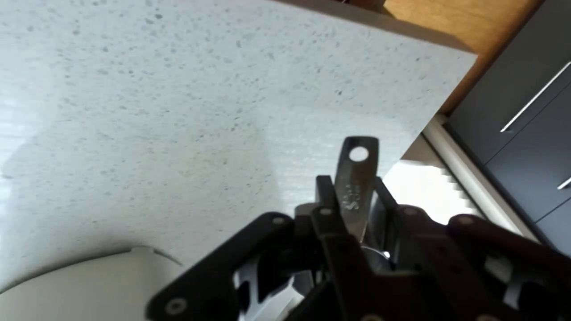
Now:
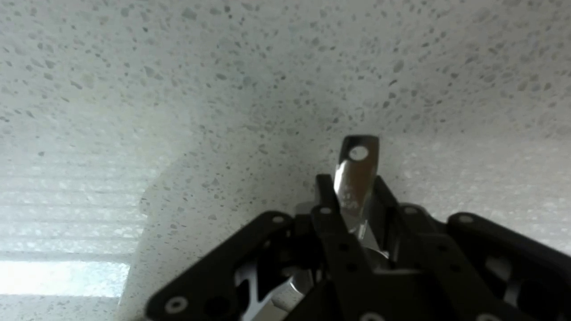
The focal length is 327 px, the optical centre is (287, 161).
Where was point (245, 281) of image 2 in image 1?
on the gripper
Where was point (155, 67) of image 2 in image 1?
[73, 98]
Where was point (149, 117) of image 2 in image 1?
[63, 128]
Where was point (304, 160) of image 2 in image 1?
[180, 157]
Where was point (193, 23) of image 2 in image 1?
[106, 77]
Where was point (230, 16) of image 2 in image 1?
[134, 76]
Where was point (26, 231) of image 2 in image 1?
out of view
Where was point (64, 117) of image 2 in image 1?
out of view
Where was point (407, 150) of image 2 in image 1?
[246, 153]
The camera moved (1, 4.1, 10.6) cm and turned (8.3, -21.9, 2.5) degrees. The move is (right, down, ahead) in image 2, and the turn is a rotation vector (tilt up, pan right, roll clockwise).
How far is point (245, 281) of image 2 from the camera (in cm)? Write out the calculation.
Match in image 1: it moves with the camera, so can't triangulate
Estimated depth ≈ 9.8 cm
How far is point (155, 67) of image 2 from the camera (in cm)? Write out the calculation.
Match in image 1: (73, 98)
Lens distortion: small
With the camera's turn undone = (73, 98) rotated by (-8.3, 21.9, -2.5) degrees = (222, 158)
Parallax in y = 158 - 67 = 91 px
Pixels from centre = 158 - 161 = -3 px
Depth = (focal length * move down - pixels from centre * move ahead) / parallax = (327 * 4.1 - (-3) * 10.6) / 91 = (1340.7 - (-31.8)) / 91 = 1372.5 / 91 = 15.1 cm
